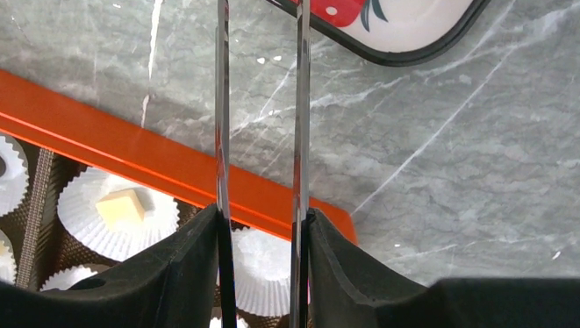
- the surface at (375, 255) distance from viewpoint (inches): 12.3
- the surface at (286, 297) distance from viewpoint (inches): 11.9
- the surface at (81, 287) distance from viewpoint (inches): 2.7
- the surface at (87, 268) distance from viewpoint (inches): 11.1
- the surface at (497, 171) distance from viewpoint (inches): 11.0
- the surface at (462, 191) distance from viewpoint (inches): 11.3
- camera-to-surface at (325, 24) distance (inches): 8.6
